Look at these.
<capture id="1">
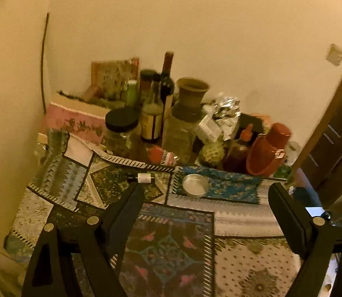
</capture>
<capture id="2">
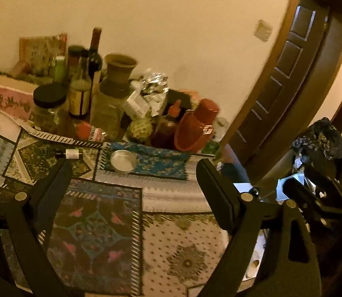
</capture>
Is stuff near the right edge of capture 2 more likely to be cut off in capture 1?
yes

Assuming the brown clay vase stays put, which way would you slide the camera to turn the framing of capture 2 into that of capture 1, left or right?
left

